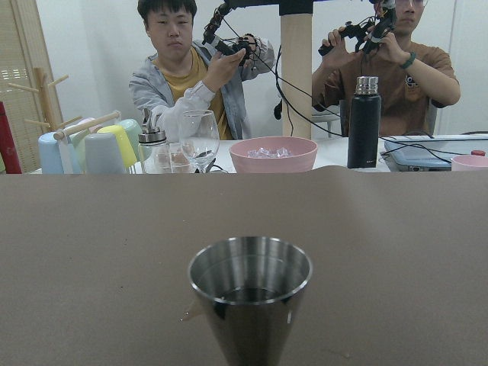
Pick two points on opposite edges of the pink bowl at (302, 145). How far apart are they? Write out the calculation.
Physical size ≈ 17.8 cm
Edge pixels: (230, 154), (316, 154)
Size in the image = 316 − 230 = 86 px
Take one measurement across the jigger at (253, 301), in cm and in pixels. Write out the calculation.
Physical size ≈ 3.5 cm
Edge pixels: (199, 301), (299, 301)
Size in the image = 299 − 199 = 100 px
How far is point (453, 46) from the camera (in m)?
2.191
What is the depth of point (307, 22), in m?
1.055
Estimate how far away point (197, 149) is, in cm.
67.0
